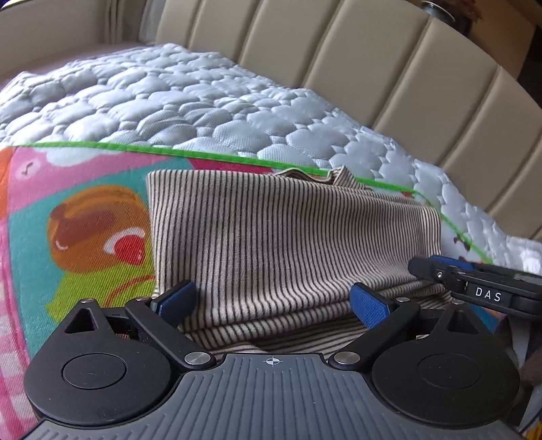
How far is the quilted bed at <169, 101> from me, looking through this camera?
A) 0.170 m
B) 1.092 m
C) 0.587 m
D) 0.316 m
D

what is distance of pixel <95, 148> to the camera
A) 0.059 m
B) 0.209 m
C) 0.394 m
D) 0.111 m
B

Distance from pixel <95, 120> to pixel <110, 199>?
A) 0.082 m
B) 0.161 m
B

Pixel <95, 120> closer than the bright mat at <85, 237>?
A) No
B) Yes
A

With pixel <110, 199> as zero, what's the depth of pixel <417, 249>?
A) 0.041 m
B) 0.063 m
A

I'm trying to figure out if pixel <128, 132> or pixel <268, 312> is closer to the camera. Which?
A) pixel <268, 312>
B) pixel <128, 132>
A

